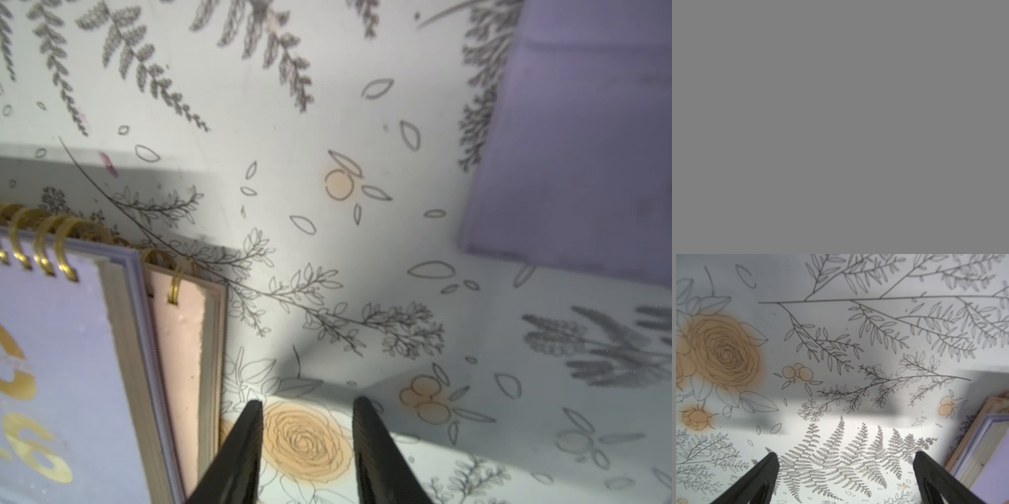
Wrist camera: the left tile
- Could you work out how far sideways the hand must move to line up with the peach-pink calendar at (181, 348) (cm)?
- 4 centimetres left
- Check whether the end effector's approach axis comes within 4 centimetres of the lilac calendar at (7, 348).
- No
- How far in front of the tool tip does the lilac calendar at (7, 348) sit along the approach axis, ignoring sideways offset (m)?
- 0.01 metres
